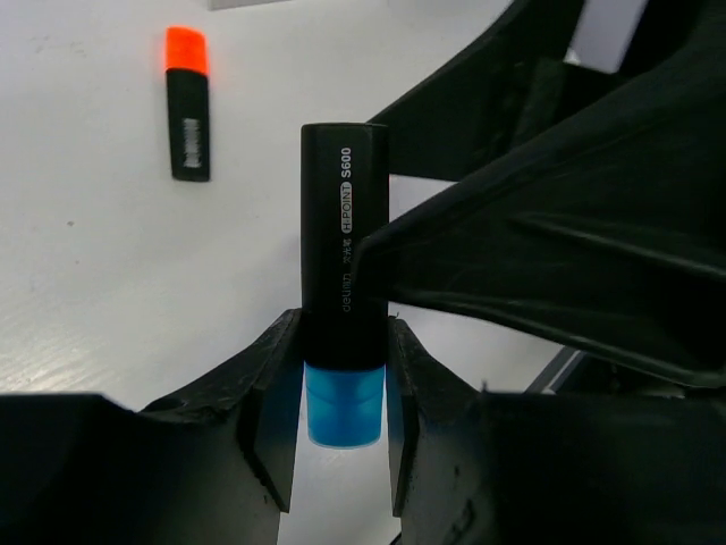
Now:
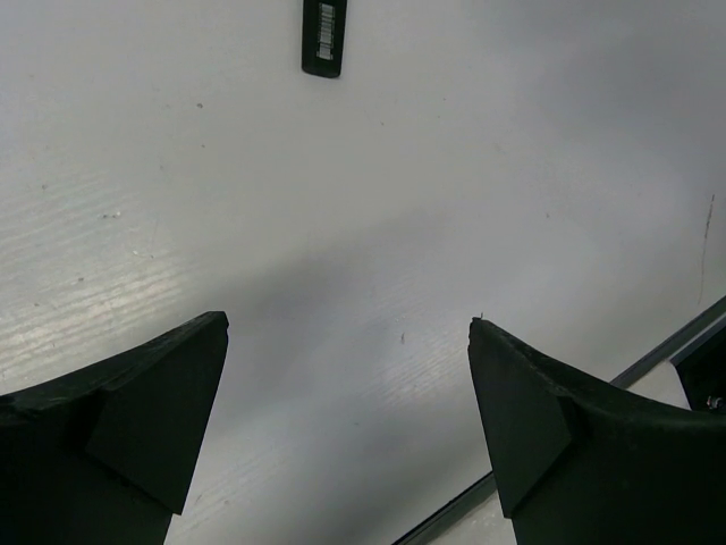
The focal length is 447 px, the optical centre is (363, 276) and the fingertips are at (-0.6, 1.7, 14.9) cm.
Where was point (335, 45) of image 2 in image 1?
[202, 153]
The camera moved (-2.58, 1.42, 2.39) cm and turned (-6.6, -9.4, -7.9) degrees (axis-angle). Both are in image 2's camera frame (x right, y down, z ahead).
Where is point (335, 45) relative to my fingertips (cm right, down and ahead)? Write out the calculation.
Same point in image 1: (202, 153)
Lens distortion: small
Corrected for the turn = (202, 153) rotated by (6.6, 9.4, 7.9) degrees = (298, 86)
Parallax in y = 86 − 45 = 41 px
Pixels from centre = 86 − 276 = -190 px
Depth = (focal length × move down − pixels from centre × move ahead) ÷ parallax = (447 × 1.42 − (-190) × 2.39) ÷ 41 = (634.74 − (-454.1)) ÷ 41 = 1088.84 ÷ 41 = 26.6 cm
Right of the camera ≈ -1.7 cm
Down from the camera ≈ -13.9 cm
From the fingertips = (right, down, depth) − fingertips = (-1.7, -13.9, 26.6) − (-0.6, 1.7, 14.9) = (-1.1, -15.6, 11.7) cm
Would the fingertips close on that exact spot? no
